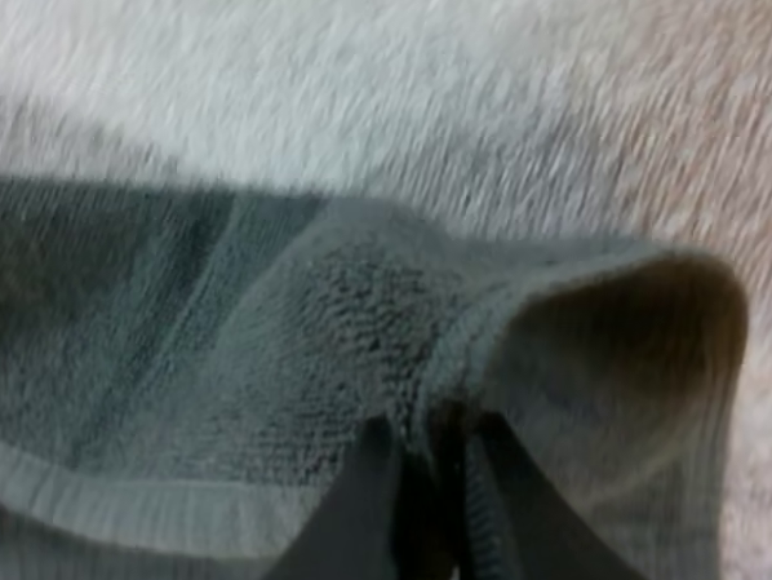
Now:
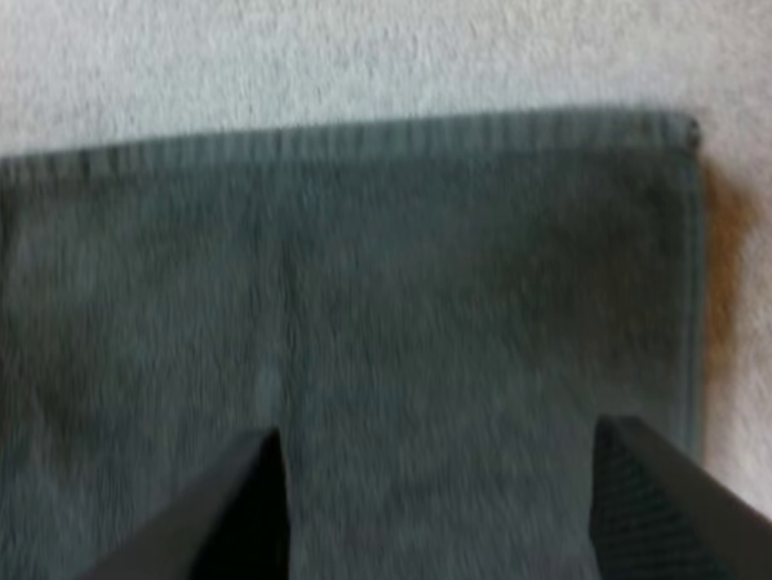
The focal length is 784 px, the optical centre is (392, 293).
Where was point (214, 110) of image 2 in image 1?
out of view
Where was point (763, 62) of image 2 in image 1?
out of view
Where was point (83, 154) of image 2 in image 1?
out of view
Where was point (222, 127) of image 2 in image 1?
out of view
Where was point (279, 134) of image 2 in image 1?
out of view
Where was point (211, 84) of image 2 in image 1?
out of view
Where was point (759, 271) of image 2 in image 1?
out of view
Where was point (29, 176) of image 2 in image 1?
out of view
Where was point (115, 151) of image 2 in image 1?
out of view
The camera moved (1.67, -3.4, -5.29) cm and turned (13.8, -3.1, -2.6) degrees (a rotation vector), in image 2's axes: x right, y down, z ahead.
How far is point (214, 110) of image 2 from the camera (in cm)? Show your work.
Match in image 1: out of view, so can't triangulate
Estimated depth: about 31.9 cm
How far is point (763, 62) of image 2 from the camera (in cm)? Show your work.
Match in image 1: out of view, so can't triangulate
Estimated depth: about 24.5 cm
